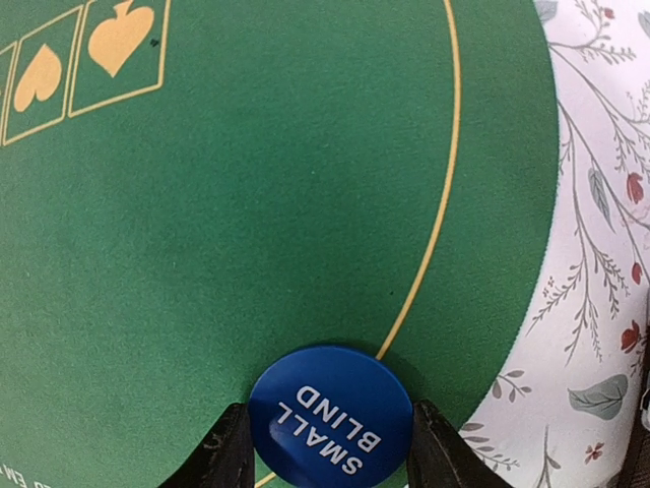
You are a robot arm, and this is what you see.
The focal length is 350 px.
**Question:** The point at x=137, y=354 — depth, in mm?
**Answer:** Depth: 98 mm.

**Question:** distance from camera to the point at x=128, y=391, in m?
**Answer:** The depth is 0.098 m.

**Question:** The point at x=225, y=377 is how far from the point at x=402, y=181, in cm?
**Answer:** Best guess: 7.7 cm.

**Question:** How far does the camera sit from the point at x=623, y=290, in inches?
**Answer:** Roughly 3.6 in.

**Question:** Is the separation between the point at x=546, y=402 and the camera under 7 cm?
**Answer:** no

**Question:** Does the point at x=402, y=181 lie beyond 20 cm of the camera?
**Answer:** no

